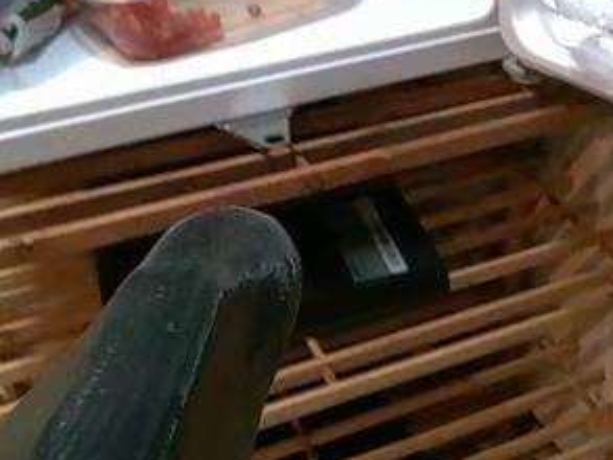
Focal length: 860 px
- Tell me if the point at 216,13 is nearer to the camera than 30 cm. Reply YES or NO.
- NO
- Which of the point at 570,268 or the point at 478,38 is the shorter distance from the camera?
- The point at 478,38
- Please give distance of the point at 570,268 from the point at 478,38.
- 27.4 cm
